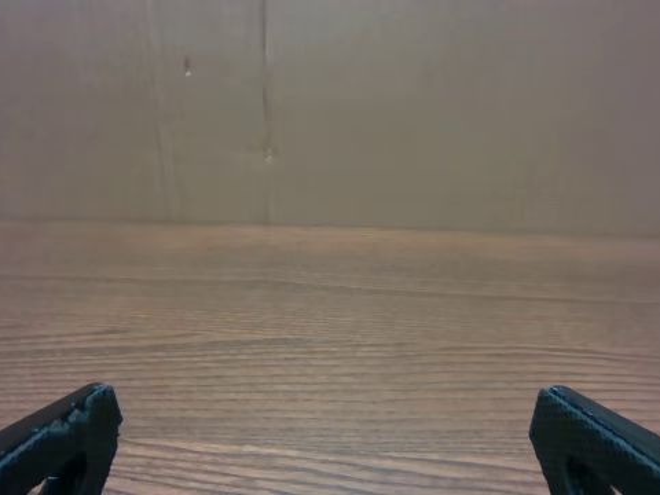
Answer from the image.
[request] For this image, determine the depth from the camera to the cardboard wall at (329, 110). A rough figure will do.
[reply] It's 58 cm away.
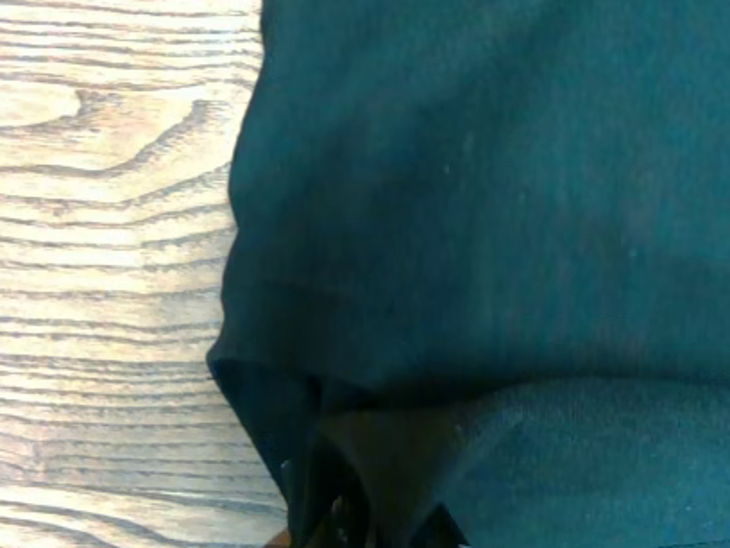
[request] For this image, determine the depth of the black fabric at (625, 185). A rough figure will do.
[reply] It's 16 cm away.
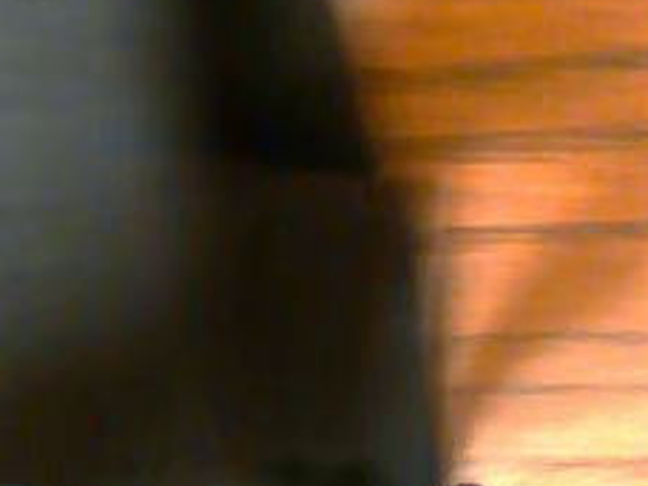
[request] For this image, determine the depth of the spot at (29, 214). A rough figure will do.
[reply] It's 9 cm away.
